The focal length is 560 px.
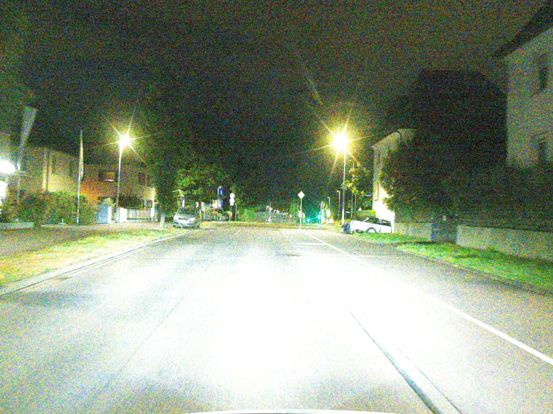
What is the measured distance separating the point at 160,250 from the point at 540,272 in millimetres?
11775

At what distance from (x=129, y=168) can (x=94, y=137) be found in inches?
247

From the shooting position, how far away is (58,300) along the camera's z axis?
29.2 feet

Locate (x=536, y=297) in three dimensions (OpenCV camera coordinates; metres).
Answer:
(4.73, 1.58, 10.22)

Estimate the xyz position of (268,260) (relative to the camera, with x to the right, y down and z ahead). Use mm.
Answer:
(-241, 1543, 16932)

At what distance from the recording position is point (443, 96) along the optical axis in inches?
1659

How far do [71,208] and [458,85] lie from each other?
29876 mm

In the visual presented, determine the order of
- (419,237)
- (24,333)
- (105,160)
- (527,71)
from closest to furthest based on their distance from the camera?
(24,333) < (527,71) < (419,237) < (105,160)

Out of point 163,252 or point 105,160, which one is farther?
point 105,160

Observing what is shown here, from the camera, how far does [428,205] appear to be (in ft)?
85.7

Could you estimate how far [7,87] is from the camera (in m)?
8.98

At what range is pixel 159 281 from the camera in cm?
1156

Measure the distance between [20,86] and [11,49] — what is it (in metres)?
1.15

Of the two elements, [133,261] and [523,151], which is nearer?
[133,261]

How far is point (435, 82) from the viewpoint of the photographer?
4342 centimetres

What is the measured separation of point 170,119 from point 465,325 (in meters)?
23.3

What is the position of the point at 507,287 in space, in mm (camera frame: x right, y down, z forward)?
(4726, 1579, 11489)

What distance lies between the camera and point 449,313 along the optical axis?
27.7ft

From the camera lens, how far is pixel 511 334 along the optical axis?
708 cm

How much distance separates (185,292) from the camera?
405 inches

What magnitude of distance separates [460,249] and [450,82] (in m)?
25.6

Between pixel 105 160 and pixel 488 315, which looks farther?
pixel 105 160

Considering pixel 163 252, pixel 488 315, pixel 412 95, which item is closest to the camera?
pixel 488 315
